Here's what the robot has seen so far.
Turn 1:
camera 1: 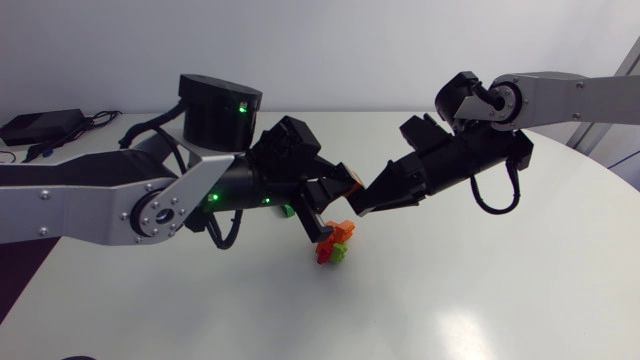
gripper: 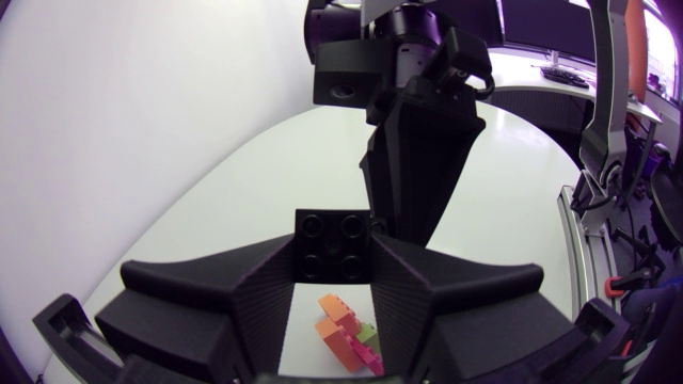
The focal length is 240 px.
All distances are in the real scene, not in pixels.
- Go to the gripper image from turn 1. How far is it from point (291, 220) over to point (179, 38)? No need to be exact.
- 59 centimetres.
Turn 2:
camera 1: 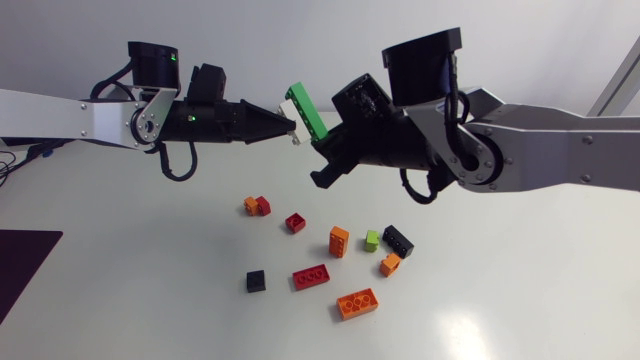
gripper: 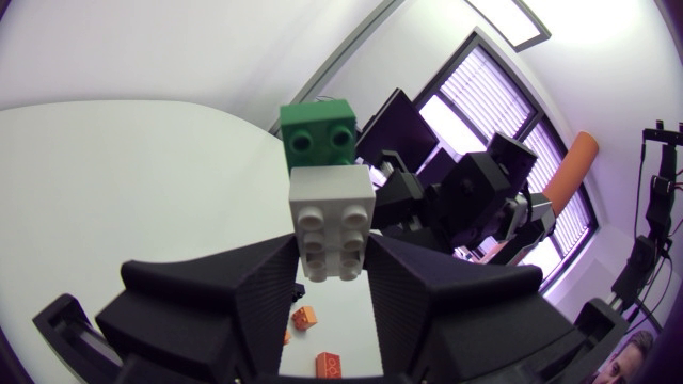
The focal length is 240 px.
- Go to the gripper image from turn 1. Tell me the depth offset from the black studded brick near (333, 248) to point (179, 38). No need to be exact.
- 41 centimetres.
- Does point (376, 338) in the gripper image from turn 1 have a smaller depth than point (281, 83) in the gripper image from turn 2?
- Yes.
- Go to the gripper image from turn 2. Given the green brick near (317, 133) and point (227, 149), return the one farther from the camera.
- Point (227, 149).
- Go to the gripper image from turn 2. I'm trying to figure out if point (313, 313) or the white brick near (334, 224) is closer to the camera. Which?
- The white brick near (334, 224).
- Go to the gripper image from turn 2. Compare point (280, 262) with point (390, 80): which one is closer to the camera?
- Point (280, 262).
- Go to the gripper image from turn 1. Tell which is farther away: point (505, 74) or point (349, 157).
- Point (505, 74).
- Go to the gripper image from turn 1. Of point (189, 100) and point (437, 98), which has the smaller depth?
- Point (437, 98).
